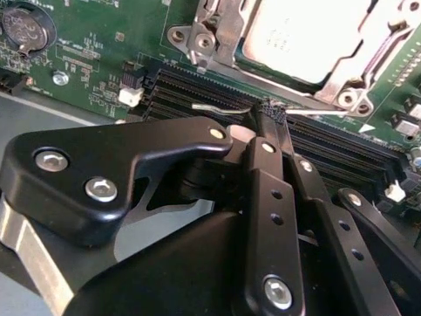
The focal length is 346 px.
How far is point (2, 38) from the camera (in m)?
0.17
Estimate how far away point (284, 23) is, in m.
0.14
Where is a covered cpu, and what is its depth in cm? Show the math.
Pixel: (313, 19)
Edges: (259, 3), (357, 44)
Size in the image = sqrt((357 - 259)^2 + (44 - 3)^2) = 106 px
True size ≈ 4.3 cm
Distance = focal length * true size / size in the image = 346 * 4.3 / 106 = 14.0 cm
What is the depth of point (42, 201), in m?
0.07
